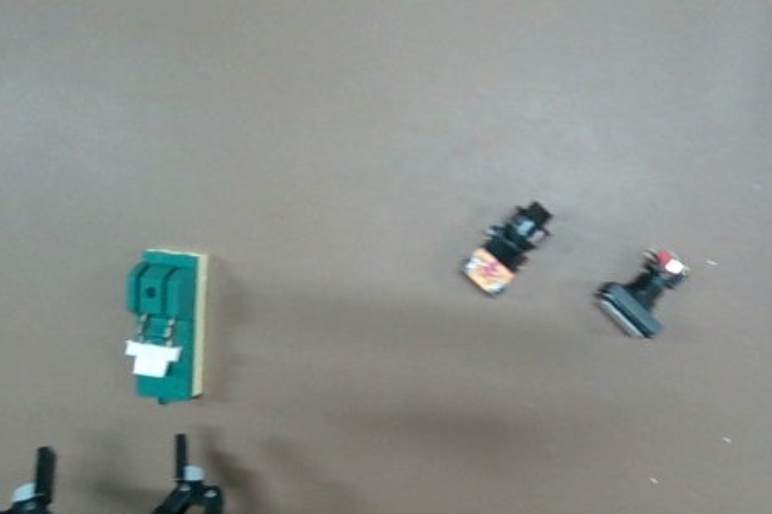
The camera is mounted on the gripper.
> Give me the longest visible dimension of the green switch. Use cm.
12.4 cm
> How far off is the green switch from whoever took this picture? Use cm.
50.0 cm
